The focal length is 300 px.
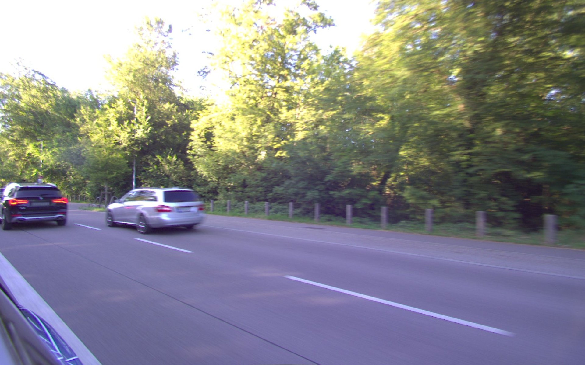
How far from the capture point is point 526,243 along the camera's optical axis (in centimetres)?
864

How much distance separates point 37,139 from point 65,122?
40.7 ft

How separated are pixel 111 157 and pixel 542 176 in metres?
24.1

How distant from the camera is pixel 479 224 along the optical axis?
11.4m

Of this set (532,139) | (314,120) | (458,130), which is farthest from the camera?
(314,120)

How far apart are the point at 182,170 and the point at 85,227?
12853 millimetres

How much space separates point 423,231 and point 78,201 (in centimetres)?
1239

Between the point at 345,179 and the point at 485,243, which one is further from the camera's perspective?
the point at 345,179

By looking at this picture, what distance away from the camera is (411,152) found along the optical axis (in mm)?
13629

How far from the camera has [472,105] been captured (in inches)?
427

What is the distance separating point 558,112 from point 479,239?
22.2ft

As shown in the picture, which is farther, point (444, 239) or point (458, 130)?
point (458, 130)

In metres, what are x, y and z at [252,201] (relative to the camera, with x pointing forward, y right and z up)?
(20.70, -2.44, -1.32)

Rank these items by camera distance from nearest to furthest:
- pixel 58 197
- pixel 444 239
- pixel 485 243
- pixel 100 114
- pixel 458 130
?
pixel 485 243 < pixel 444 239 < pixel 58 197 < pixel 458 130 < pixel 100 114

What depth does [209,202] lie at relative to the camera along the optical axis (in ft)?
29.0

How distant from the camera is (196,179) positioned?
22.6 m

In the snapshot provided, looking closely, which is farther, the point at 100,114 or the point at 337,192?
the point at 100,114

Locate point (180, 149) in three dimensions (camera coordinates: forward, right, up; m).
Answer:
(31.89, -11.25, 3.30)

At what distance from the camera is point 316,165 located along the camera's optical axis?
14.2m

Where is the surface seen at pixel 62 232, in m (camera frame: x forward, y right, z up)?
(10.47, -7.77, -1.70)

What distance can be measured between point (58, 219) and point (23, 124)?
51043 millimetres

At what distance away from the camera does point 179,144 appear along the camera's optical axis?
26260mm

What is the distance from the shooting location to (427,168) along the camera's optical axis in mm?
13366
